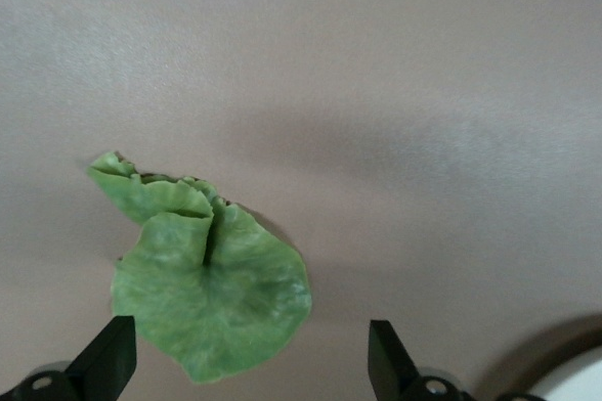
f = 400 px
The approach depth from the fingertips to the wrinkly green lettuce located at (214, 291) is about 2.4 in.
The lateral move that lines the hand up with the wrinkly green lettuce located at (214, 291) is 1.0 in to the left.
